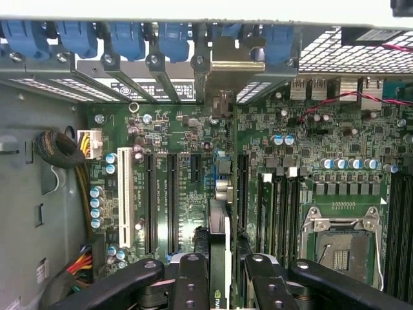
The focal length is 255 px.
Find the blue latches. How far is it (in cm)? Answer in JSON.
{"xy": [126, 39], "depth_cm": 9.9}
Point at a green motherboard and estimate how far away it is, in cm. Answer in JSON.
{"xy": [174, 136], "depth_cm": 22.4}
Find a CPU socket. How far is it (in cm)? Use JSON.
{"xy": [340, 249], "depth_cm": 23.5}
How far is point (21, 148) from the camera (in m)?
0.150
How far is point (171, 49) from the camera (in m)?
0.103
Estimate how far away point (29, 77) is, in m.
0.122
